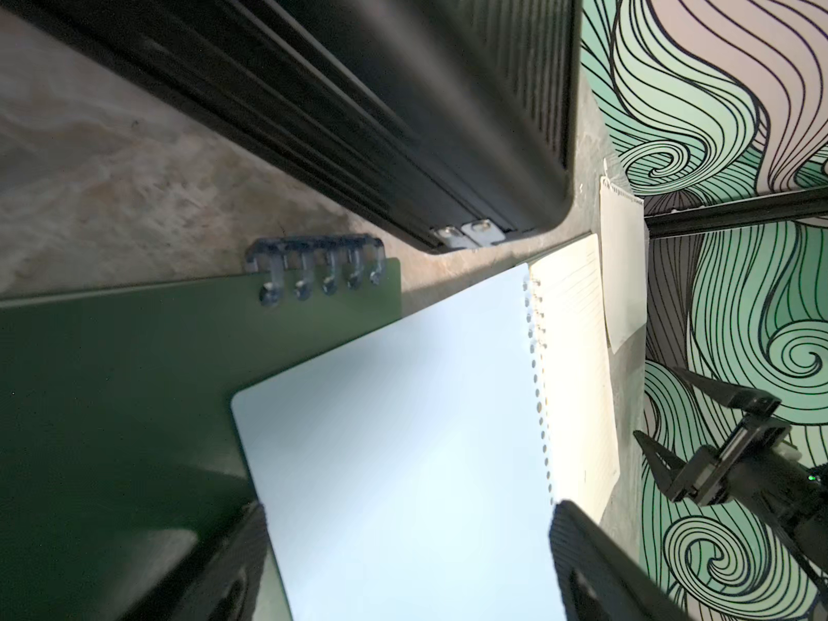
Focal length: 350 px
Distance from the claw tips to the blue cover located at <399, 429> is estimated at 4.0 cm.
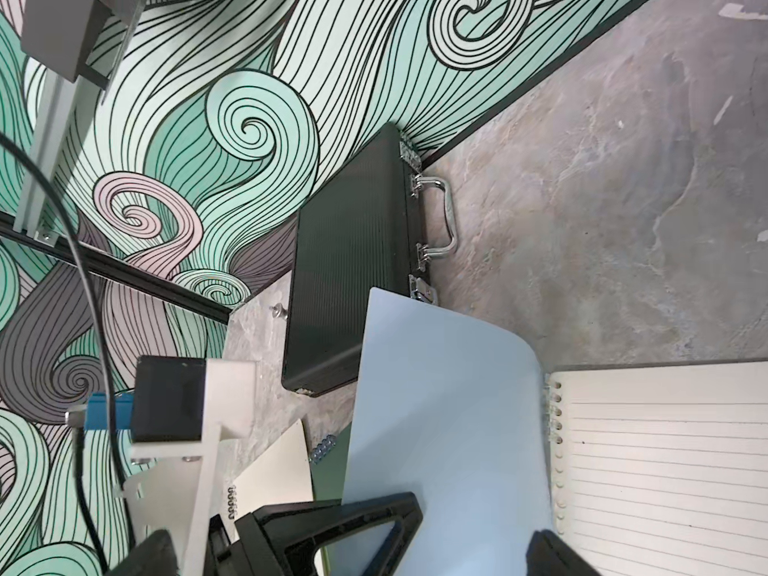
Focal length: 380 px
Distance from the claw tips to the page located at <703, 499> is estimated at 24.4 cm.
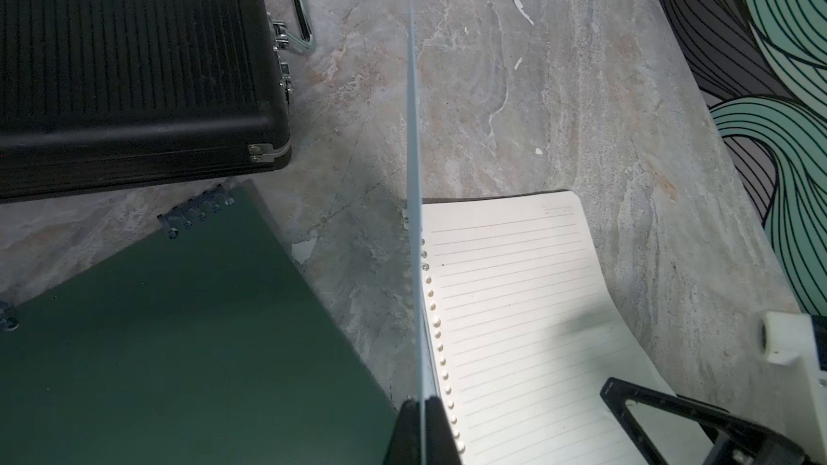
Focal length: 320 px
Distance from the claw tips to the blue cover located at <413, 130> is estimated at 21.9 cm.
